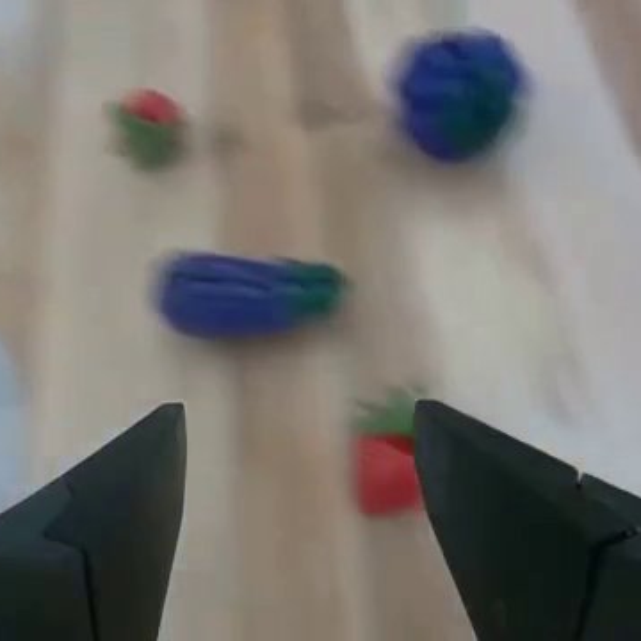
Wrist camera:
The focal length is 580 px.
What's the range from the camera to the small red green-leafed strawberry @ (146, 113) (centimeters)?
26.5 centimeters
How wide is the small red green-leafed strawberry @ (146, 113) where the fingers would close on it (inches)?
1.3 inches
